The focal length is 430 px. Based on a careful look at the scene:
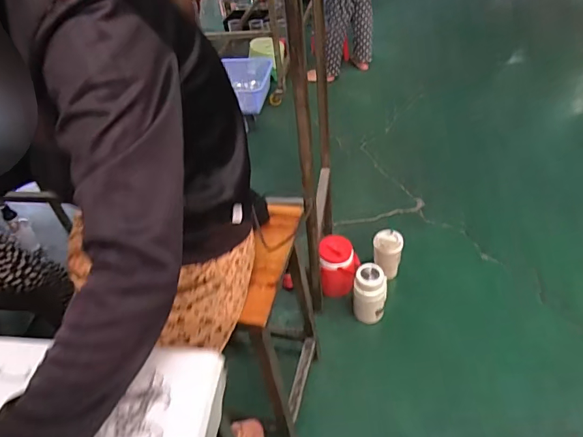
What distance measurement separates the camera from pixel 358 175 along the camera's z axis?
1.883 metres

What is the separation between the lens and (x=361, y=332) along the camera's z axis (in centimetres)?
137.2

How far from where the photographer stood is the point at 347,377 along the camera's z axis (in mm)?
1272

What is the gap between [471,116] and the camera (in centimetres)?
195.0

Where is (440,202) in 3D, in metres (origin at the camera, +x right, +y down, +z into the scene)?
(0.604, -0.065, 1.742)

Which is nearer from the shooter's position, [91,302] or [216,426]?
[91,302]

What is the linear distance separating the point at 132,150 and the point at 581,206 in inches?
65.16

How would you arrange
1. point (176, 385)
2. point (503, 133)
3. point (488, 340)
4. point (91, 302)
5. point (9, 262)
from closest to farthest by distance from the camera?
point (91, 302)
point (176, 385)
point (9, 262)
point (488, 340)
point (503, 133)

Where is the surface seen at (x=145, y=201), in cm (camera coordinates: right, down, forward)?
(-14.1, -1.6, 41.7)

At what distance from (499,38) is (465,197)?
109.1 centimetres

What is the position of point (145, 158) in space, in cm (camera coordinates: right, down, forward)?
(-14.1, -5.8, 41.5)

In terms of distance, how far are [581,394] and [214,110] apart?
1.254 meters

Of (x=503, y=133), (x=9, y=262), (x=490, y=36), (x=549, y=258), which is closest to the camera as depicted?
(x=9, y=262)

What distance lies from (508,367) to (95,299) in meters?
1.229

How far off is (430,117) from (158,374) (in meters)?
1.842

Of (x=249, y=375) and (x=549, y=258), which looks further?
(x=549, y=258)

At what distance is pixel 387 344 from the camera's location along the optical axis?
4.387 feet

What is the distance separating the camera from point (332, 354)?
1315 millimetres

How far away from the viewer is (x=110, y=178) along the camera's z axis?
0.398m

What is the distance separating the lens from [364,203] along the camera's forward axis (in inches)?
74.14

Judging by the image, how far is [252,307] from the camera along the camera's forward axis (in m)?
0.755

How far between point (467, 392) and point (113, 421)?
3.371 ft

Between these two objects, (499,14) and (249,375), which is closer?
(249,375)
